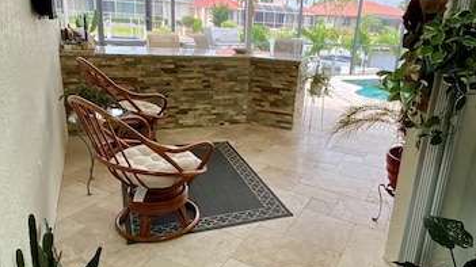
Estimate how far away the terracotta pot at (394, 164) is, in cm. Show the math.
Opposite edges: (400, 145), (392, 189)
Physical size ≈ 31.6 cm
Apparent size = √((400 − 392)² + (189 − 145)²) = 45 px
Focal length ≈ 350 px
Distance = focal length × physical size / apparent size = 350 × 31.6 / 45 = 245.8 cm
